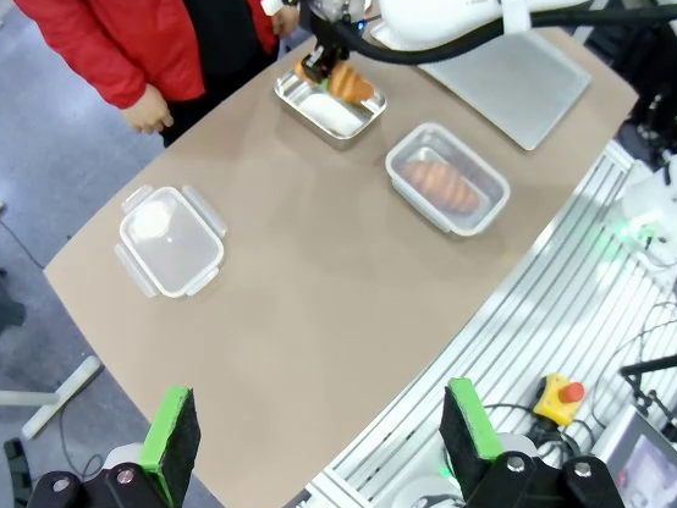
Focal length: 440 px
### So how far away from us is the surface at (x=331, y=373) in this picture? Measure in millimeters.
658 millimeters

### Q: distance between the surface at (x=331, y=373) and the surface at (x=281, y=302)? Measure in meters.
0.136 meters

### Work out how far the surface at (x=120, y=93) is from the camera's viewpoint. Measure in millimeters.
659 millimeters

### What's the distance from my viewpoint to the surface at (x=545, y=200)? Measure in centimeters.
74.6 centimeters

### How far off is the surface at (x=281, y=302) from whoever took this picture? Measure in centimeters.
69.0 centimeters

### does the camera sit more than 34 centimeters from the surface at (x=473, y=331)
Yes

